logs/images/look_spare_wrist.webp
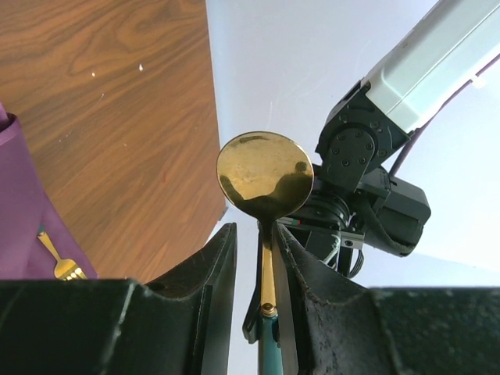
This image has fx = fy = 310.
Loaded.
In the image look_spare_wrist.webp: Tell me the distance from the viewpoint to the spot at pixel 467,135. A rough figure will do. roughly 23 inches
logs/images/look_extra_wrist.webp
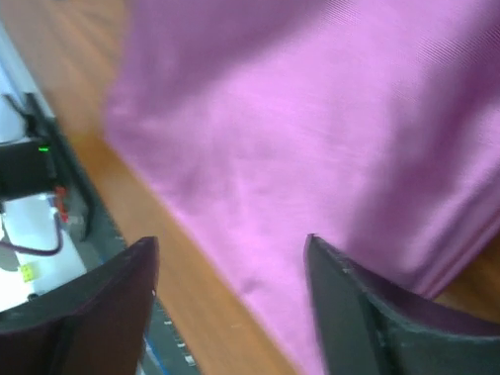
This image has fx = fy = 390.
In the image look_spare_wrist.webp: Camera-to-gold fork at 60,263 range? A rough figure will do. roughly 13 inches
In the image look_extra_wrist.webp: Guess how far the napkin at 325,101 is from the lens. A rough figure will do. roughly 6 inches
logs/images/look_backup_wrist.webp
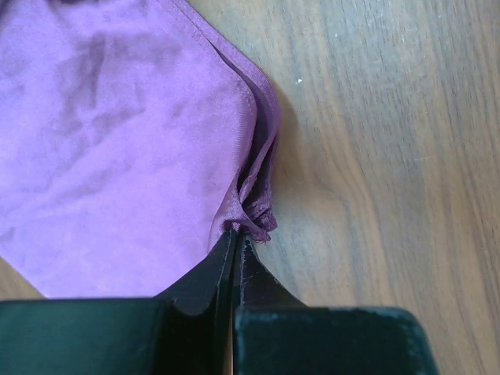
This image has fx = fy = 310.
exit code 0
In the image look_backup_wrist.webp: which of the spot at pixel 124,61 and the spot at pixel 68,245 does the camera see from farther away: the spot at pixel 68,245
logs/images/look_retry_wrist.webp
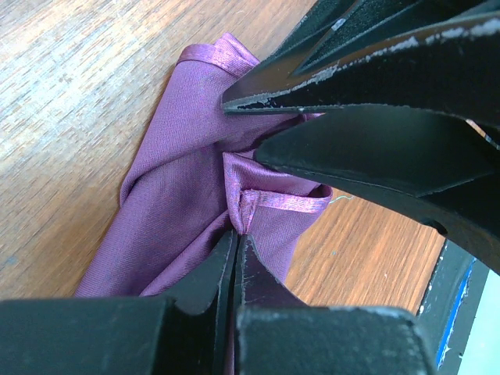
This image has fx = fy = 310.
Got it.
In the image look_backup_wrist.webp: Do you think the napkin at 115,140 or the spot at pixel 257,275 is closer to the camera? the spot at pixel 257,275
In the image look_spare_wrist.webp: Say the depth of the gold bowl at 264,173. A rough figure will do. roughly 5 inches
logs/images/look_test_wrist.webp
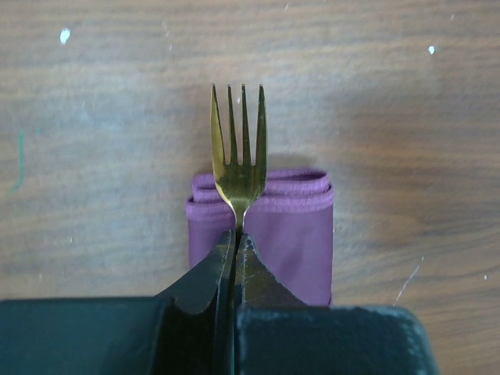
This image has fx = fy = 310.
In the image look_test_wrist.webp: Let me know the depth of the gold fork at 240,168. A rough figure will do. roughly 5 inches
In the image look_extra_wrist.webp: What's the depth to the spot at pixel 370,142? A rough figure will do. roughly 6 inches
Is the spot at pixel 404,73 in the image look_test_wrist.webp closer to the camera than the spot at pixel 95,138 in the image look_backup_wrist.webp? yes
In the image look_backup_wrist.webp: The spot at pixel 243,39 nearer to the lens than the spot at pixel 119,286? yes
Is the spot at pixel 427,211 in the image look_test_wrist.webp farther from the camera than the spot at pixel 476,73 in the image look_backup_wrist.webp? yes
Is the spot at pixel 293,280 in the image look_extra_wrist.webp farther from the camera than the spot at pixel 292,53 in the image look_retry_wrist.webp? yes
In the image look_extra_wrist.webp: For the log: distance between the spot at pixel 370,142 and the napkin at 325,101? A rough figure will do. roughly 1 inch
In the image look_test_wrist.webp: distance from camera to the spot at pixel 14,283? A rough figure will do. roughly 7 inches
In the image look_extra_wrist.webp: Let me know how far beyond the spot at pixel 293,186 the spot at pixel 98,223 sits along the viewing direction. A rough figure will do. roughly 9 inches
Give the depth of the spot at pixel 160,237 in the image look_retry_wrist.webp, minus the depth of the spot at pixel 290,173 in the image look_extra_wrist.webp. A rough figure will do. -2 inches
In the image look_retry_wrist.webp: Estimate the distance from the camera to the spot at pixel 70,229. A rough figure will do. roughly 5 inches
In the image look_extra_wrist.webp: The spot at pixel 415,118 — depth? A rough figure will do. roughly 5 inches
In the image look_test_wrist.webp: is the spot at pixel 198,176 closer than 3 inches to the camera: no
